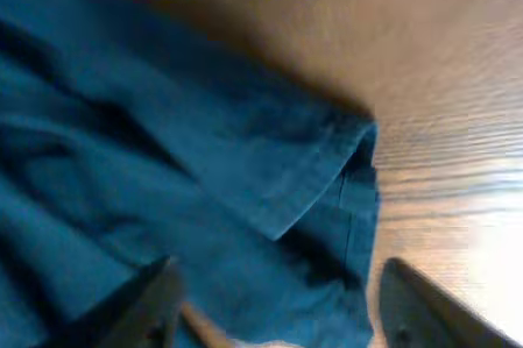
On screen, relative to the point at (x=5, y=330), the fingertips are higher.
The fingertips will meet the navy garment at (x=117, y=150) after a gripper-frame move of 9.0 cm left, 2.2 cm down and 11.4 cm forward.
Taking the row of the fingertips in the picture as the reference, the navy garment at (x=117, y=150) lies above it.
